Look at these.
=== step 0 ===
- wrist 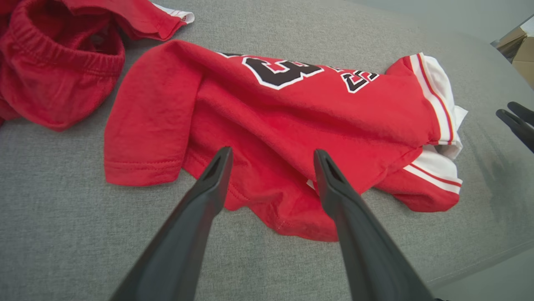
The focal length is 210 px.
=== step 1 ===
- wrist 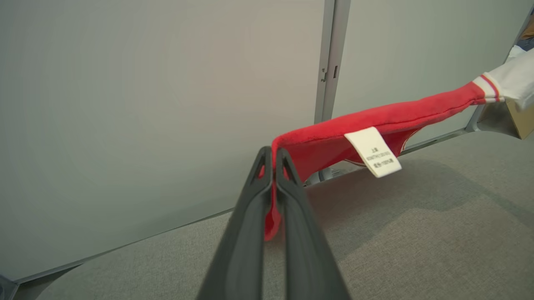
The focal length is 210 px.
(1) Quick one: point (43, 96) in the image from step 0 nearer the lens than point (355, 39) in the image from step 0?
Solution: yes
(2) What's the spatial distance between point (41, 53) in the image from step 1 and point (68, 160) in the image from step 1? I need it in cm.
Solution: 18
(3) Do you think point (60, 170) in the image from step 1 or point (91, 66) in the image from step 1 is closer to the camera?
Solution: point (91, 66) in the image from step 1
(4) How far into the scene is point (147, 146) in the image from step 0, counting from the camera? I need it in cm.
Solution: 14
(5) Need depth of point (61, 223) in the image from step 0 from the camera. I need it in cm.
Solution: 14
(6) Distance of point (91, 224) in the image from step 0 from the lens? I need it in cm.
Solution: 14
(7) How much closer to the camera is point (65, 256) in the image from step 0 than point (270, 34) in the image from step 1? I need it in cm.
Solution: 23
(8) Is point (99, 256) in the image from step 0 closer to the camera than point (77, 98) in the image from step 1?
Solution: yes
